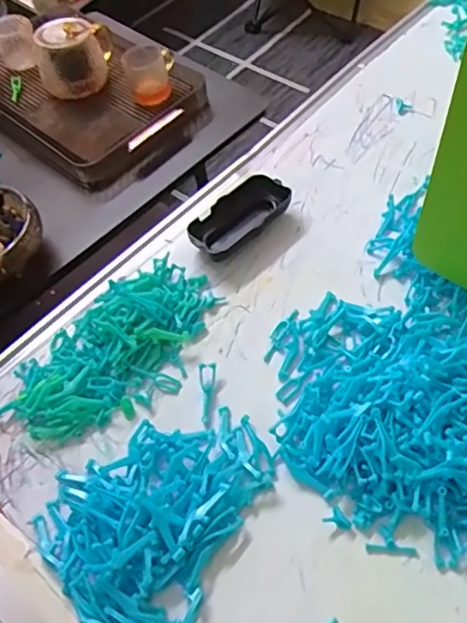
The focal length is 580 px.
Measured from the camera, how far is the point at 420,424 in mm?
427

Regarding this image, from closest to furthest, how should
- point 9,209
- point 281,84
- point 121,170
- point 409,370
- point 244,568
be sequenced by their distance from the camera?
point 244,568, point 409,370, point 9,209, point 121,170, point 281,84

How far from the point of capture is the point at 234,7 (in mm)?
1838

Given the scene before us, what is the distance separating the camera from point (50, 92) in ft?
2.875

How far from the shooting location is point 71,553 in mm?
415

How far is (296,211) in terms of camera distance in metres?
0.592

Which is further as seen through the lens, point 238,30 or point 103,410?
point 238,30

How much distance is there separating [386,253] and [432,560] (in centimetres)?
27.1

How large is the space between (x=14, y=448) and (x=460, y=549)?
34.0 cm

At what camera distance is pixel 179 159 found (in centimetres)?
82.2

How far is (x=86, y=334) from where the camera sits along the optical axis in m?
0.515

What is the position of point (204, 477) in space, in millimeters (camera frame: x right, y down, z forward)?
(-21, 121, 429)

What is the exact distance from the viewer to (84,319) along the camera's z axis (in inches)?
20.52

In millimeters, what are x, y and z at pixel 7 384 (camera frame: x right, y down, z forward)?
(-194, 62, 504)

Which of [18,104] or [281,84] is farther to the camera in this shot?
[281,84]

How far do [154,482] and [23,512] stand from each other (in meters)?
0.103

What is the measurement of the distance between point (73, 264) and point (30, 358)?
273mm

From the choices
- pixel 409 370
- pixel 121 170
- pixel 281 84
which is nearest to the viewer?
pixel 409 370

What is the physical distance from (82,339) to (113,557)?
0.191 m

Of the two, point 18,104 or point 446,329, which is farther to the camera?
point 18,104

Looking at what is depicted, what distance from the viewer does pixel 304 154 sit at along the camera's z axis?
25.31 inches

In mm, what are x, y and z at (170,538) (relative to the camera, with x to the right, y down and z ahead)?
(-43, 154, 402)

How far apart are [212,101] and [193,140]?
0.076 m
